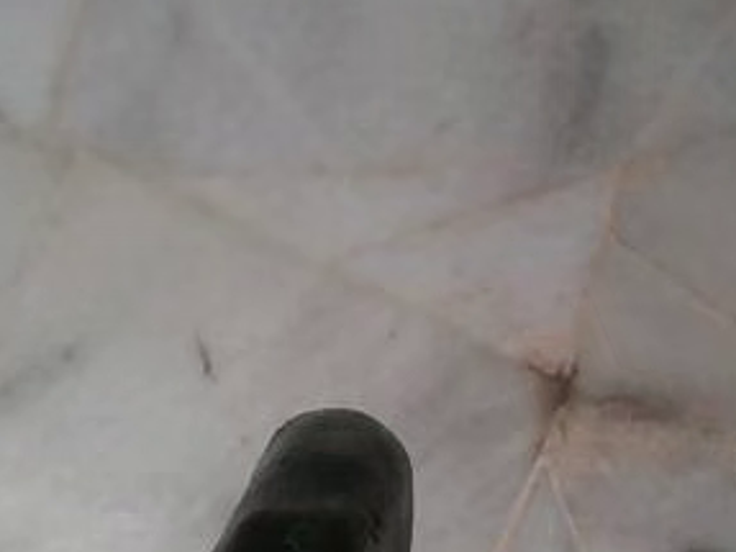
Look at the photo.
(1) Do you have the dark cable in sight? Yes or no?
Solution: no
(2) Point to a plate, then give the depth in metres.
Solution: no plate visible
